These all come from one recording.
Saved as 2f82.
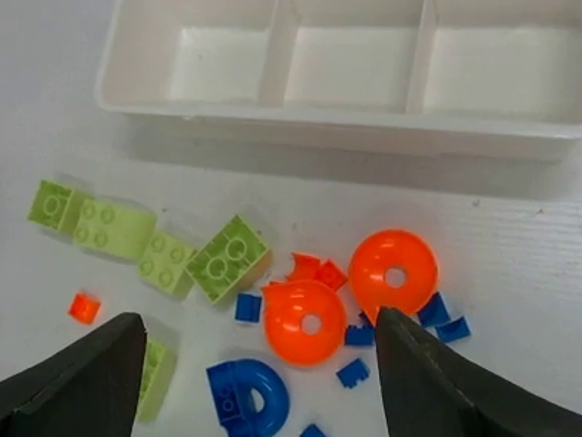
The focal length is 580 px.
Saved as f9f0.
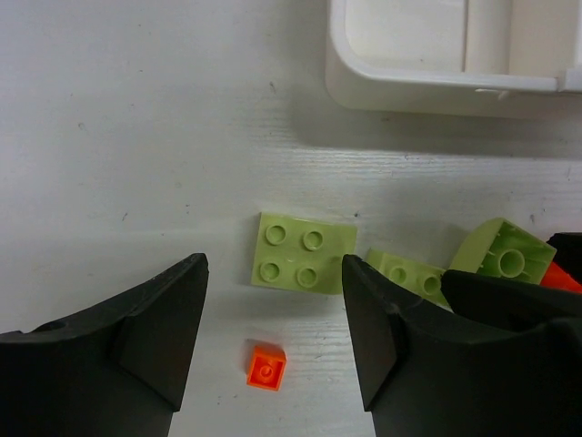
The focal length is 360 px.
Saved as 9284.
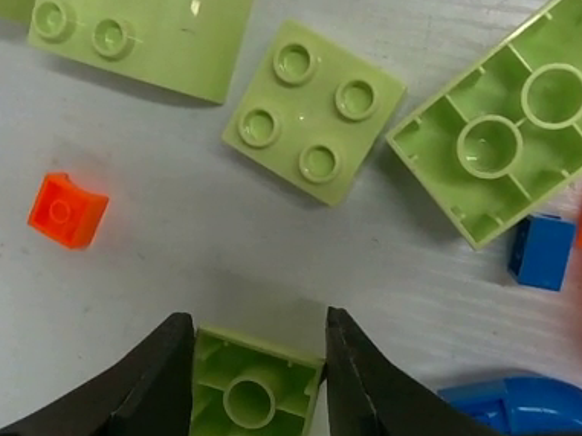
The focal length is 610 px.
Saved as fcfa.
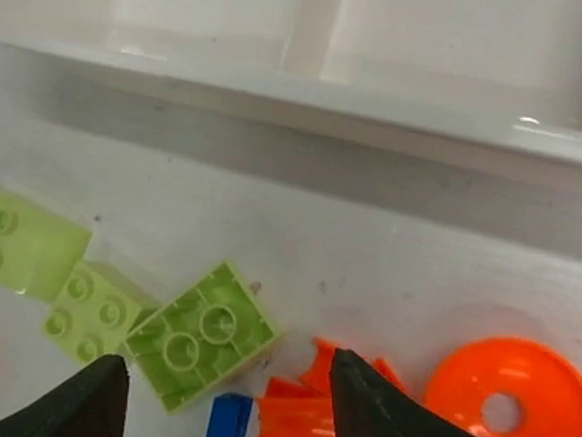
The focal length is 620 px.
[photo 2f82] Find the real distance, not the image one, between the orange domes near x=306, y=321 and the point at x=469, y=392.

Roughly 232mm

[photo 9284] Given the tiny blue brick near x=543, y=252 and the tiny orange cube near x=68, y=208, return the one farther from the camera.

The tiny orange cube

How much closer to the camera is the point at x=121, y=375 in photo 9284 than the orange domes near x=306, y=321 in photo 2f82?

219mm

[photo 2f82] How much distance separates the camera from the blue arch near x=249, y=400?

Roughly 327mm

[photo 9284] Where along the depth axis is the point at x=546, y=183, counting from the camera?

Roughly 125mm

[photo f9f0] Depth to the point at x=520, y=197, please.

Roughly 181mm

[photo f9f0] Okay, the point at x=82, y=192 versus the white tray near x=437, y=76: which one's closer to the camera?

The white tray near x=437, y=76

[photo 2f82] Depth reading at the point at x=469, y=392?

Roughly 89mm

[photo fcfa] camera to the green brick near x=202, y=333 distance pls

Roughly 200mm

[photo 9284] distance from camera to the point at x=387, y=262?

Roughly 155mm

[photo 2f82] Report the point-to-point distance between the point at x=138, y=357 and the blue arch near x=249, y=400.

Roughly 199mm

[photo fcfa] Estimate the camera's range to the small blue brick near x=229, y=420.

Roughly 200mm

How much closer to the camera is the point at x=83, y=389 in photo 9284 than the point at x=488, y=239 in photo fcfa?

107mm

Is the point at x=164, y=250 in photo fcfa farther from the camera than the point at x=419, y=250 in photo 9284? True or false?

True

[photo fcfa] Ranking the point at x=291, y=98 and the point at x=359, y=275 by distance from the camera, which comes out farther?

The point at x=359, y=275

